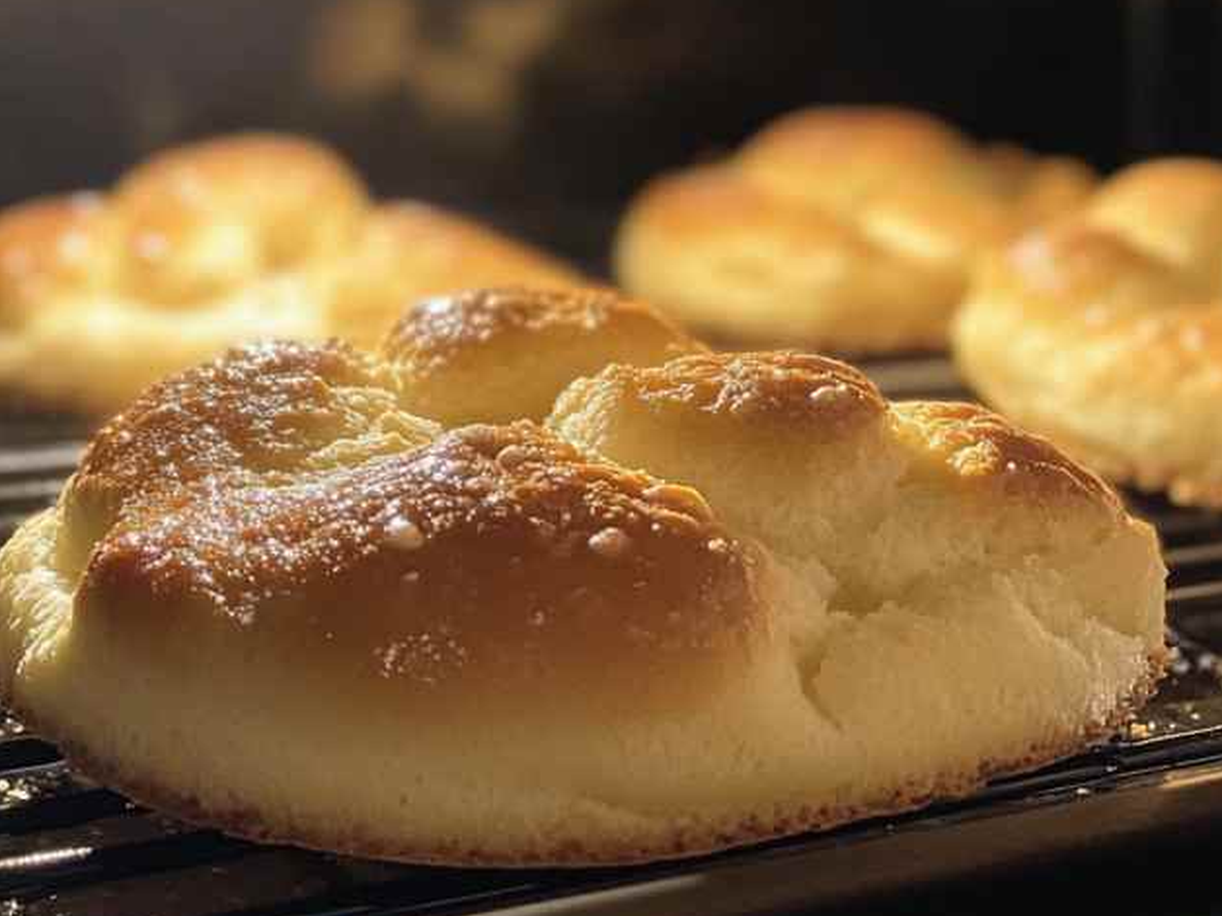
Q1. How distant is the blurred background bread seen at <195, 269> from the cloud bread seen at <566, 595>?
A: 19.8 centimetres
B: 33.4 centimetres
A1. A: 19.8 centimetres

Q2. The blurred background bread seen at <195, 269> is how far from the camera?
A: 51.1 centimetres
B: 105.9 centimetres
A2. A: 51.1 centimetres

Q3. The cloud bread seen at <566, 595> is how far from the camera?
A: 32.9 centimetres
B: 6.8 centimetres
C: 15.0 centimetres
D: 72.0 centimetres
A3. A: 32.9 centimetres

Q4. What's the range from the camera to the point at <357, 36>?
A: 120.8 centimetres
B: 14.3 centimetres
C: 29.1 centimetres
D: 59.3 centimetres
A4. D: 59.3 centimetres

